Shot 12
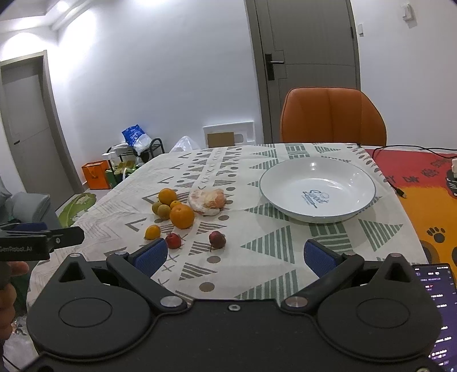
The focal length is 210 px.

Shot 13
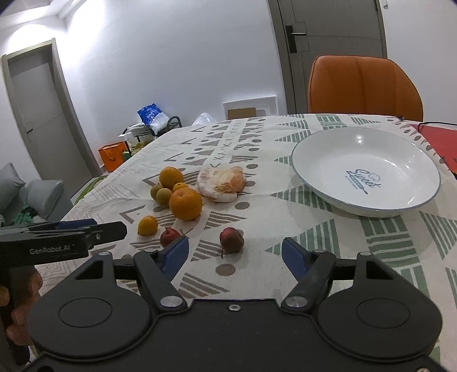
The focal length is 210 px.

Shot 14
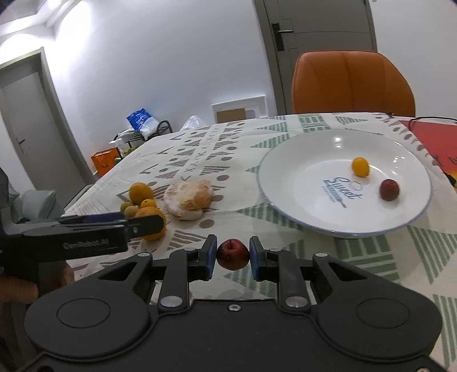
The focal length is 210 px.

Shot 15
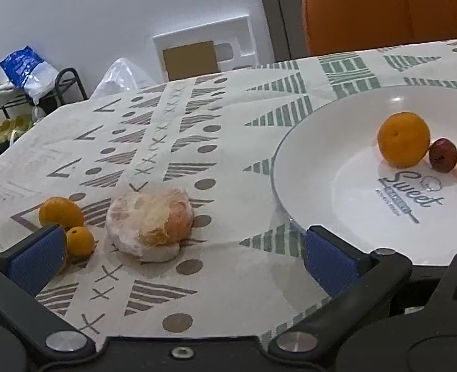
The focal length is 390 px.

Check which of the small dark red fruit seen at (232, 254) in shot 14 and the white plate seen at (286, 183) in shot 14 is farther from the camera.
The white plate.
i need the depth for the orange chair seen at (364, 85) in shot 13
632 mm.
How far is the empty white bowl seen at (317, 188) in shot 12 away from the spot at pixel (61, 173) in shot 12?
3052 mm.
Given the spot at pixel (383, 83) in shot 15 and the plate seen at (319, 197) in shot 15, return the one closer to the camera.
The plate seen at (319, 197) in shot 15.
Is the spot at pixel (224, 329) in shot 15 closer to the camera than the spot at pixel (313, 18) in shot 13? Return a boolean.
True
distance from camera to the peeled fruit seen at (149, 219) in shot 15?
289 mm.
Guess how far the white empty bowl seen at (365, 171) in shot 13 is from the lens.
266 mm.
